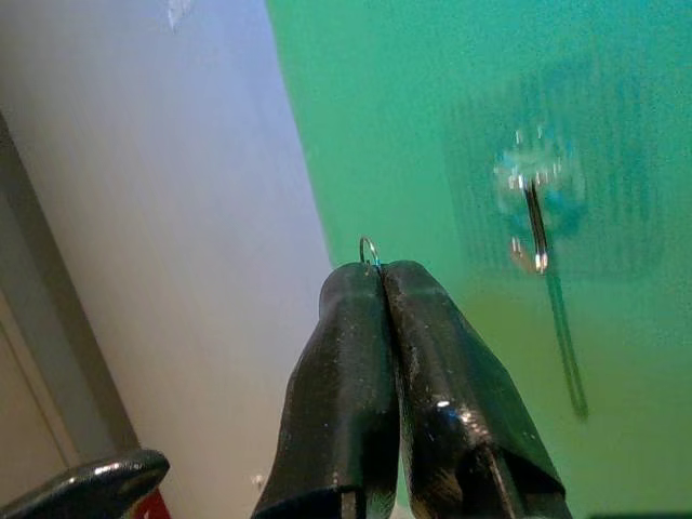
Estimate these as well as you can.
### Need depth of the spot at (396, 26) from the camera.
13.7 cm

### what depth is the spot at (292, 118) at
19.4 cm

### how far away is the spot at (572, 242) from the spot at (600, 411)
4.9 cm

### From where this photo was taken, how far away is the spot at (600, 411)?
12.3 cm

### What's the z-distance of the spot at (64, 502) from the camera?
16.1 cm

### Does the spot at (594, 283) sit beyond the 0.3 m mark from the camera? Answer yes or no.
no

